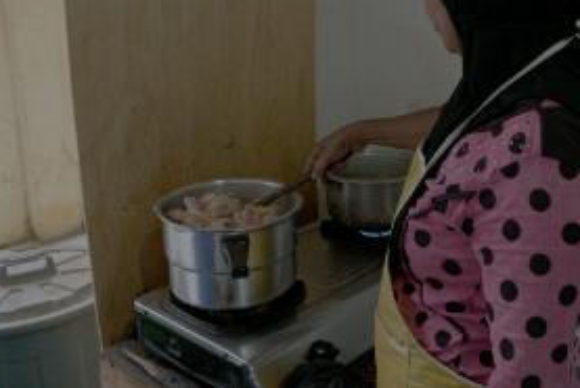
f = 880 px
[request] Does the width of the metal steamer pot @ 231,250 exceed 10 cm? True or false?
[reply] True.
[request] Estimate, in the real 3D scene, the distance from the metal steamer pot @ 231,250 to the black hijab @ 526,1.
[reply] Approx. 69 cm.
